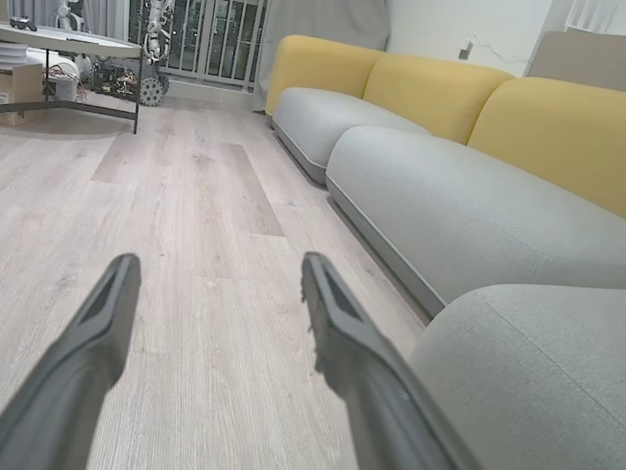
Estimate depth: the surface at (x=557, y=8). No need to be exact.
80 inches.
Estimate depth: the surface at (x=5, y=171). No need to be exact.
53 inches.
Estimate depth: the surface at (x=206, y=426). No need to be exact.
28 inches.
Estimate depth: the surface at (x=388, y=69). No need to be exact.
105 inches.
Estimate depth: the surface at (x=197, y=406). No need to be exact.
29 inches.
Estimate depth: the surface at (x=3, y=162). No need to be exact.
55 inches.
